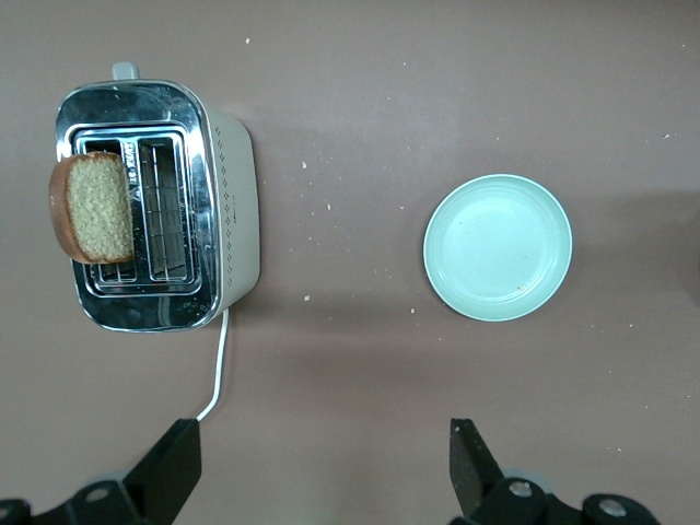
If x were measured leftward from the right edge, which of the blue plate at pixel (x=497, y=246) and the image centre would have the higher x, the centre or the object? Answer in JSON. Answer: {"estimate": "the centre"}
Sorting the image centre and the blue plate at pixel (x=497, y=246) by x ascending, which comes first, the object or the centre? Answer in JSON. Answer: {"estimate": "the centre"}
